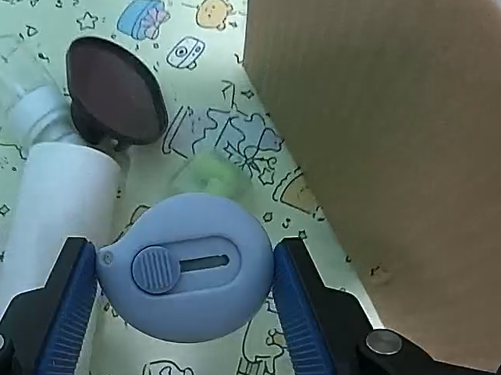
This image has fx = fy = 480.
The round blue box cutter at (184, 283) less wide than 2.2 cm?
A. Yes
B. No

B.

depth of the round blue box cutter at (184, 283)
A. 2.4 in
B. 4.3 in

B.

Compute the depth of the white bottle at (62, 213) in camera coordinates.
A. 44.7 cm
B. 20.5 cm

B.

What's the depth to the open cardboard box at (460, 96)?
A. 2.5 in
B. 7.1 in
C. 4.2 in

C.

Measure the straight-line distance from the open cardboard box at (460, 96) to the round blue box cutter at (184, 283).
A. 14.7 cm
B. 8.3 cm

B.

